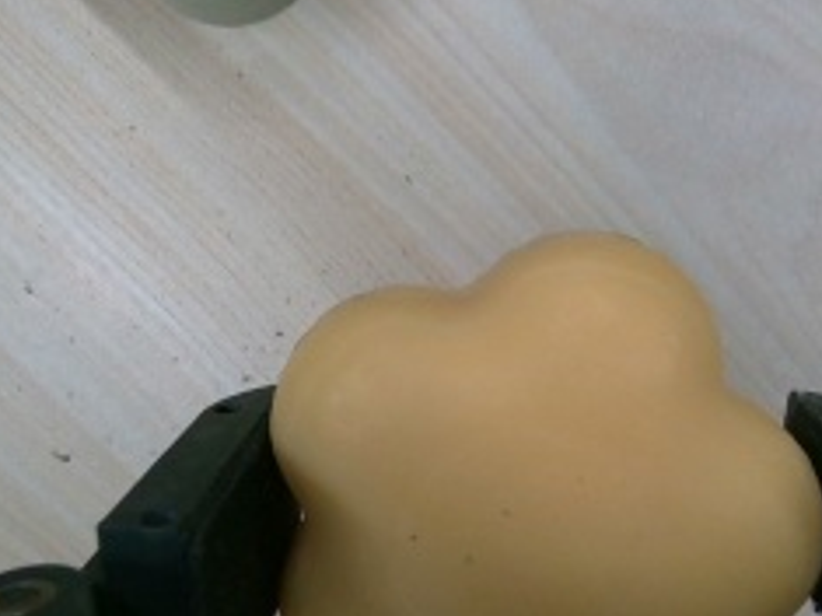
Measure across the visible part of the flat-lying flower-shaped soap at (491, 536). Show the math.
Physical size ≈ 6.0 cm
Endpoints: (285, 600), (793, 444)
Size in pixels = √((793 − 285)² + (600 − 444)²) = 531 px
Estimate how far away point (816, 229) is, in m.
0.158
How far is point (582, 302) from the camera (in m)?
0.077
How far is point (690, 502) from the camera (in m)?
0.076
